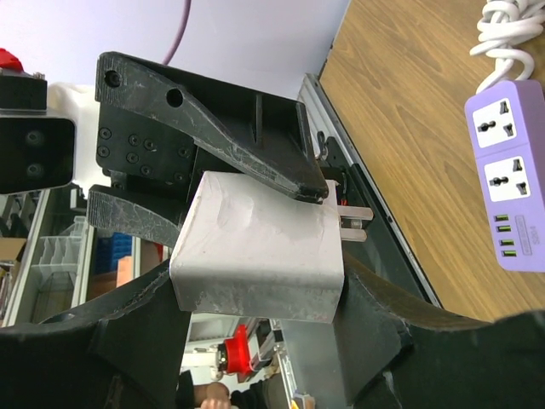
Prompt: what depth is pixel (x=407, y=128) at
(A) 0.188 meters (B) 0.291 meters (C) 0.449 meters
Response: C

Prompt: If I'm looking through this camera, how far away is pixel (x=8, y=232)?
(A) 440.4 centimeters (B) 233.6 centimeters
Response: B

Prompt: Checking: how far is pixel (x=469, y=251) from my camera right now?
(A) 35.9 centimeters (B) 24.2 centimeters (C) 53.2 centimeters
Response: A

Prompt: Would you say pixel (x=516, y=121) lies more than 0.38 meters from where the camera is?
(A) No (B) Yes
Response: A

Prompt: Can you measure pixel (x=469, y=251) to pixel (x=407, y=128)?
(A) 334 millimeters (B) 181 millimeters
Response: B

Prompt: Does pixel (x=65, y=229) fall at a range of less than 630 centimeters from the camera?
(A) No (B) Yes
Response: B

